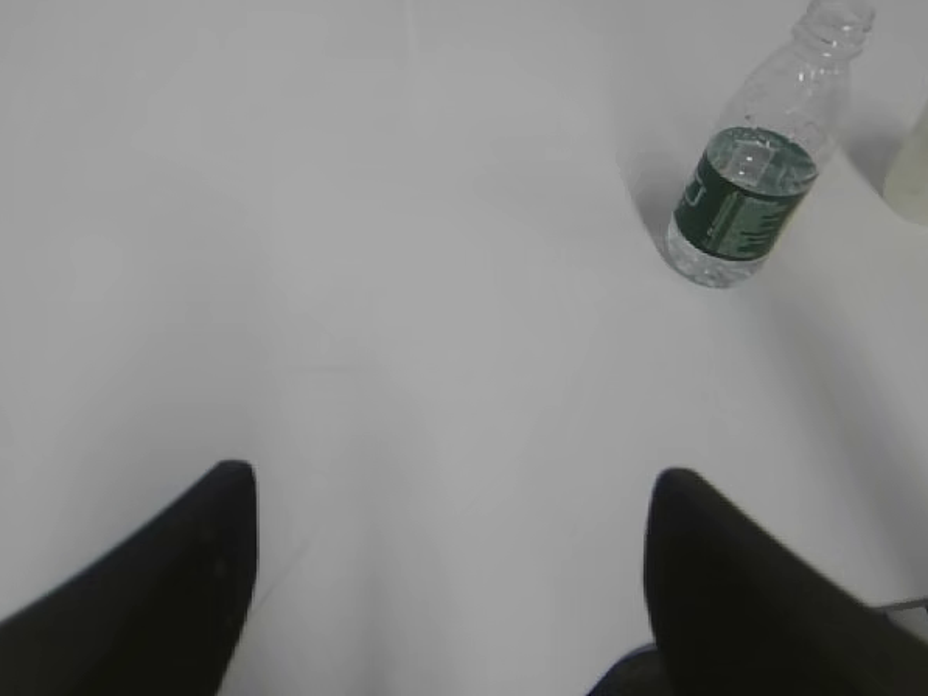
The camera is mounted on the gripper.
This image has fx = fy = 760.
fingertip distance (the bottle seen at (760, 151)): 34.7 centimetres
